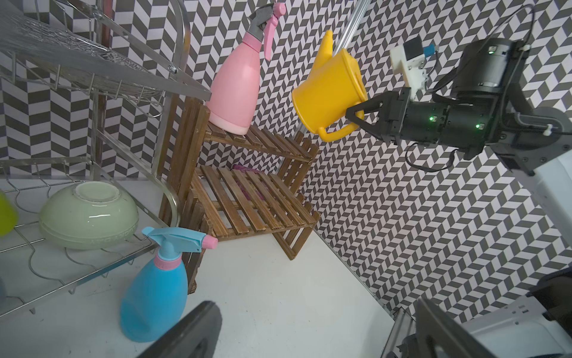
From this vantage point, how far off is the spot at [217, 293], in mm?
Roughly 419 mm.
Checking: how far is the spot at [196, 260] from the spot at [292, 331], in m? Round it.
~0.26 m
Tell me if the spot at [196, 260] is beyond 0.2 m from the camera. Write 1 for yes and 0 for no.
1
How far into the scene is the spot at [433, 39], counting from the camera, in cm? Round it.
Maybe 62 cm.
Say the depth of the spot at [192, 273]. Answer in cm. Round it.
Roughly 34 cm from the viewpoint.
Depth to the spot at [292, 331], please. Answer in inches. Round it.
About 17 in from the camera.
